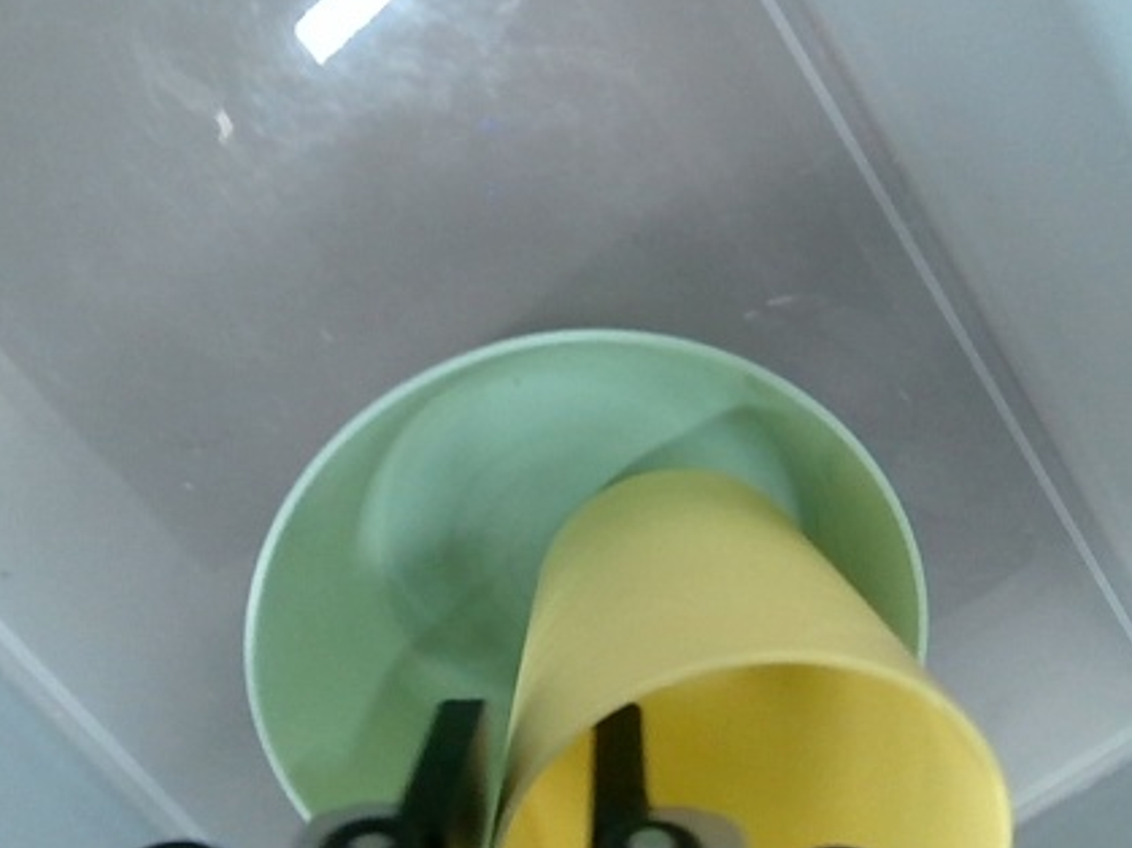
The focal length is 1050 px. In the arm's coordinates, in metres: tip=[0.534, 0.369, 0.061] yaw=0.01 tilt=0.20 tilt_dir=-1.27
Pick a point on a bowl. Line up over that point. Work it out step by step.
Bowl: pixel (412, 549)
Spot straight below the gripper: (539, 631)
Error right in the picture ~ -0.028 m
Error up in the picture ~ 0.005 m
Picture right, in the arm's axes = (cos(yaw), sin(yaw)) = (cos(0.01), sin(0.01)) = (1.000, 0.010)
Picture up, in the arm's axes = (-sin(yaw), cos(yaw)) = (-0.010, 1.000)
Move = error right * picture right + error up * picture up = -0.028 * (1.000, 0.010) + 0.005 * (-0.010, 1.000) = (-0.028, 0.005) m
Goal = tip + move = (0.534, 0.369) + (-0.028, 0.005) = (0.506, 0.374) m
Distance to move = sqrt((-0.028)**2 + 0.005**2) = 0.028 m
Already lined up (within 0.02 m)? 0.028 >= 0.02, so no
